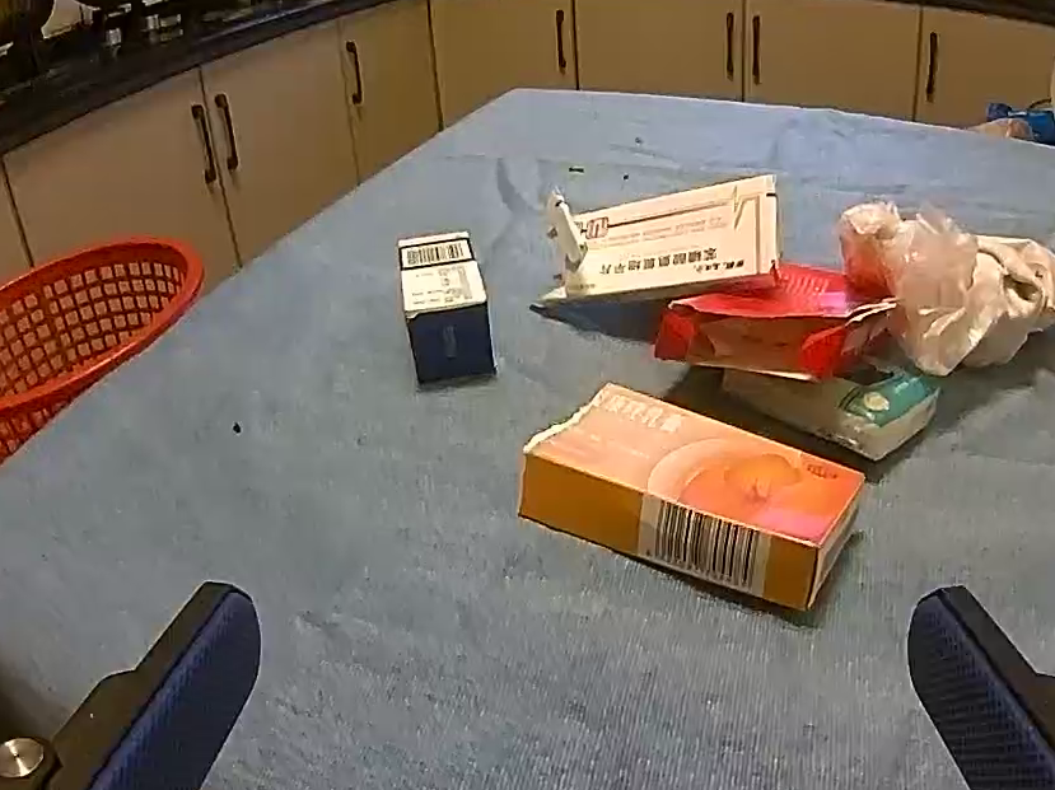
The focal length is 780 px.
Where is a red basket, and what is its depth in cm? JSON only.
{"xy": [43, 337], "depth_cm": 46.4}
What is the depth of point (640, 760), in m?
0.177
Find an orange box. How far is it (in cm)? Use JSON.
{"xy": [652, 481], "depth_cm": 23.5}
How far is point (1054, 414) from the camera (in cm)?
29.8
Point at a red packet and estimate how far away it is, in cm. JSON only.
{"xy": [807, 326], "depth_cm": 27.1}
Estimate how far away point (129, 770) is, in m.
0.064
